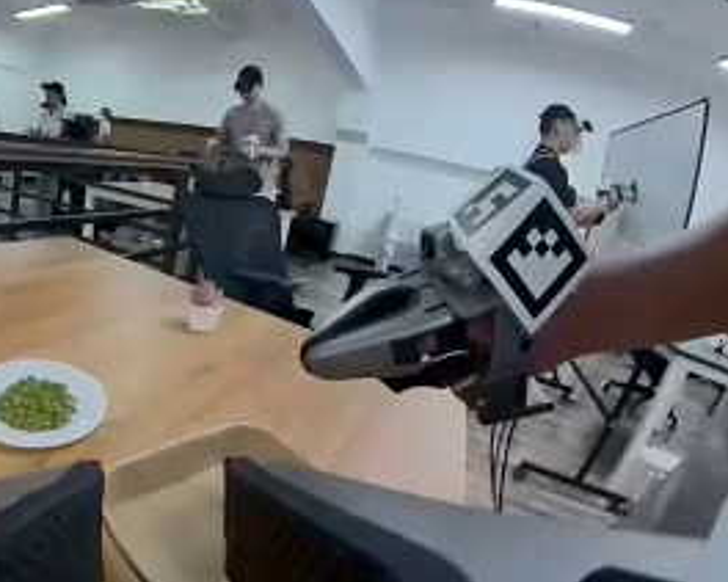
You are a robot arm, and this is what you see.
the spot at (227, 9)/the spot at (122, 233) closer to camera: spot at (122, 233)
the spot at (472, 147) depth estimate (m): 4.95
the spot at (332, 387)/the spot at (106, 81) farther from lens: spot at (106, 81)
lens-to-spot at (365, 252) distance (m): 5.29
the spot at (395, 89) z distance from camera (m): 4.89
